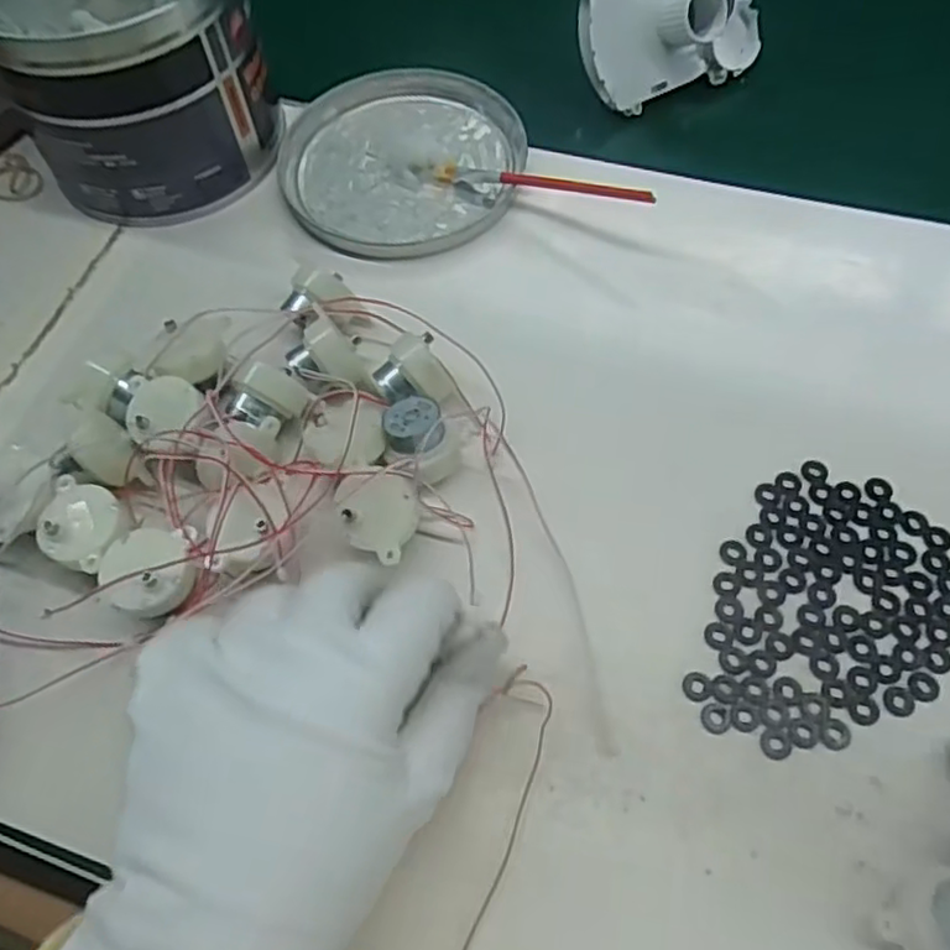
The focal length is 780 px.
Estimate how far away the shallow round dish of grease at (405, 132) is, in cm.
42.5
